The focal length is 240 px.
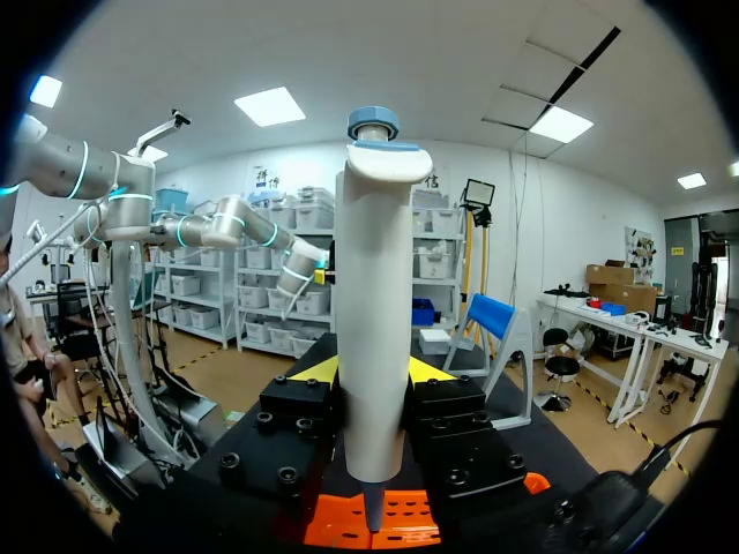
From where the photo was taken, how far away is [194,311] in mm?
2553

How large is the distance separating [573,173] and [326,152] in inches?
139.15

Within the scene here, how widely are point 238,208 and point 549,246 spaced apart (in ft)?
10.759

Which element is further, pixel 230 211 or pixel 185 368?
pixel 185 368

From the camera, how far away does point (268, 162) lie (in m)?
2.867

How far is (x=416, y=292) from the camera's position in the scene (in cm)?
272.5

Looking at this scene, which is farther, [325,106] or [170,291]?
[170,291]

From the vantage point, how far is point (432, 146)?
2.663 m

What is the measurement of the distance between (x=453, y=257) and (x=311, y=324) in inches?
67.72

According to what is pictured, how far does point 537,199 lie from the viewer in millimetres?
2558

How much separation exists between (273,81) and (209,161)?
7.408 feet

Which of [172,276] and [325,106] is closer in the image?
[325,106]

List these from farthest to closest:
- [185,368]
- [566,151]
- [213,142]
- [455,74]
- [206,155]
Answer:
[206,155] > [213,142] > [566,151] > [185,368] > [455,74]

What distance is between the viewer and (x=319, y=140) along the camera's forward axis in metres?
2.766

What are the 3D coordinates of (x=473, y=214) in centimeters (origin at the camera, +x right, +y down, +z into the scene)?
(99.9, -55.8, 227.1)

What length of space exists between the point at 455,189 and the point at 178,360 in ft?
12.029

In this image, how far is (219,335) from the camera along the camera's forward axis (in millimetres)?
2468

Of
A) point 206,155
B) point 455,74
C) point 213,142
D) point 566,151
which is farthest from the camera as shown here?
point 206,155

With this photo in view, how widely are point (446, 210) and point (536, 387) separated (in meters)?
1.934

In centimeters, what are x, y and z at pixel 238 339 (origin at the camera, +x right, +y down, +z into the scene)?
(-157.4, 81.4, 242.1)

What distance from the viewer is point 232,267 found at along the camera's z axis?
8.624 feet

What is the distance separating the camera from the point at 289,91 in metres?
1.720

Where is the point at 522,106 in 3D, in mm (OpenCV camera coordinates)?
(1411, -1555, 1616)
